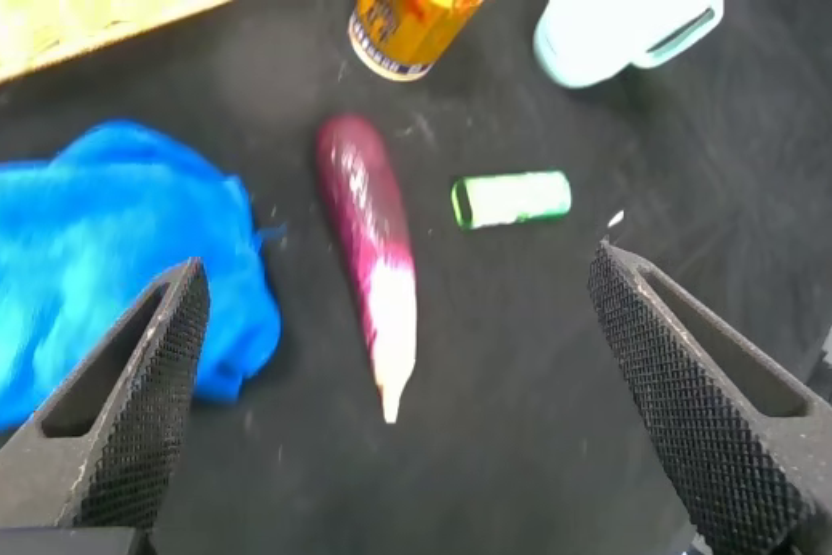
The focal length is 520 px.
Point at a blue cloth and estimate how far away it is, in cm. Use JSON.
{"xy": [12, 251], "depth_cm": 19.9}
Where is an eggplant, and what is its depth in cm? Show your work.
Pixel: (361, 194)
Endpoints: (339, 118), (411, 374)
Apparent span = √((411 − 339)² + (374 − 118)²) = 266 px
Actual span ≈ 15.0 cm
Depth = focal length × actual span / apparent span = 520 × 15.0 / 266 = 29.3 cm
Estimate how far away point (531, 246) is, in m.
0.359
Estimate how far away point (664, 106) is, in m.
0.447
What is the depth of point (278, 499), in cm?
26.2
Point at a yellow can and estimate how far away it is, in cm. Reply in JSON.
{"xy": [404, 31], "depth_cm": 31.5}
